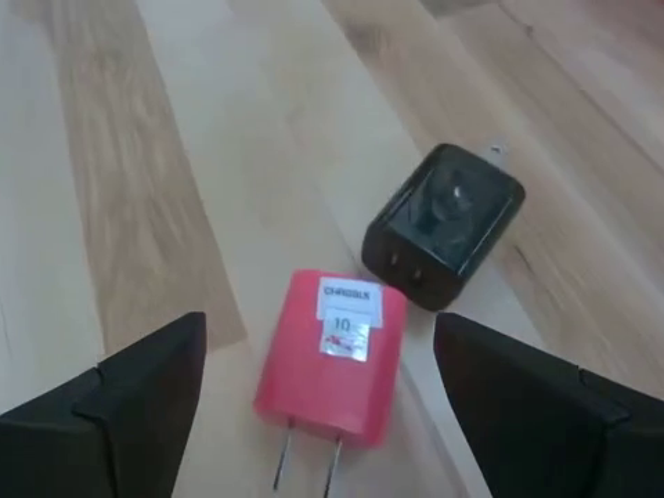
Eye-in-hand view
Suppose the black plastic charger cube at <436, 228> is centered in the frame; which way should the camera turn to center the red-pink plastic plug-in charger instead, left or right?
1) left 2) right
1)
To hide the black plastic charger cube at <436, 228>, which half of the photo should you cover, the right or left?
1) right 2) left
1)
